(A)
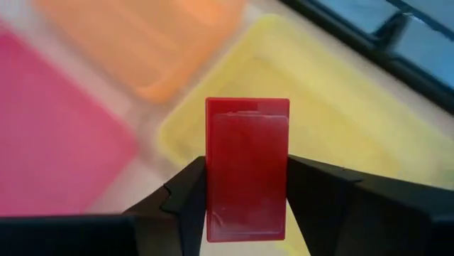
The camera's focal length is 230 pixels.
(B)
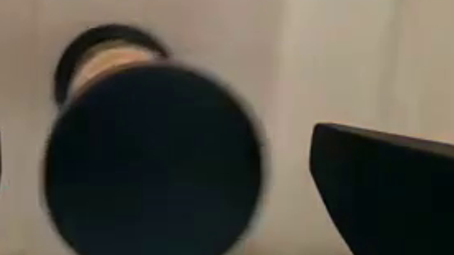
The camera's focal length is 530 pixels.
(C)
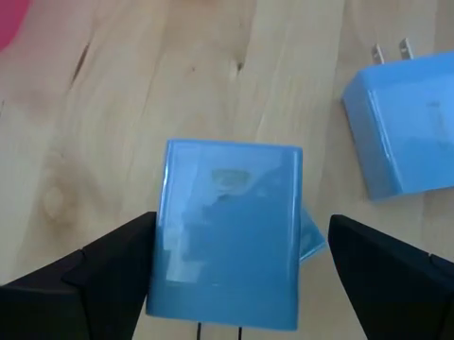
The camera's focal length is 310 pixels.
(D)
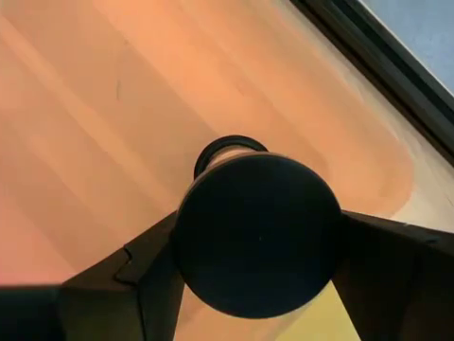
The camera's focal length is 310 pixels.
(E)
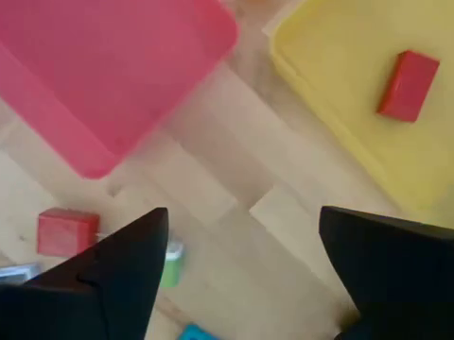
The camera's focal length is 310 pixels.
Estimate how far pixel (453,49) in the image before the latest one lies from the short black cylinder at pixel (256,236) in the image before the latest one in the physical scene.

Approximately 22.5 cm.

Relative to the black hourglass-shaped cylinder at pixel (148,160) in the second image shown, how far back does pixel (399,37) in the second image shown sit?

About 12.4 cm further away.

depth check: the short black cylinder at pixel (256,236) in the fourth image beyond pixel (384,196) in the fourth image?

No.

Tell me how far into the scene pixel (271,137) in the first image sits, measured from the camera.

Depth: 9.6 cm.

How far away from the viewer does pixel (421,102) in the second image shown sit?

Pixel (421,102) in the second image shown sits about 23.3 cm away.

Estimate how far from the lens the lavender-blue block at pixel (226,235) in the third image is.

The depth is 9.1 cm.

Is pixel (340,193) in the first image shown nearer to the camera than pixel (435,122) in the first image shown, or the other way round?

That would be pixel (340,193) in the first image shown.

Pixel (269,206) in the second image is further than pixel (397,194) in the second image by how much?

13.8 cm.

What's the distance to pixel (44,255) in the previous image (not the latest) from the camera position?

Estimated at 19.3 cm.

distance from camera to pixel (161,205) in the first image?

Roughly 6.2 cm.

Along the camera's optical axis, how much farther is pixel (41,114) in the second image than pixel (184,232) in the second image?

My estimate is 8.5 cm.

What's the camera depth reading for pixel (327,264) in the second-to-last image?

Around 7.7 cm.

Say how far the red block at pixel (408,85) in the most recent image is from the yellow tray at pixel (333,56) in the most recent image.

Approximately 7.5 cm.

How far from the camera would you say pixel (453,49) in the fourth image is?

I'd say 20.9 cm.

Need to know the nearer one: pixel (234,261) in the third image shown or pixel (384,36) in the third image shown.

That would be pixel (234,261) in the third image shown.

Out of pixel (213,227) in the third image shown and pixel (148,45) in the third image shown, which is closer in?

Pixel (213,227) in the third image shown sits closer.

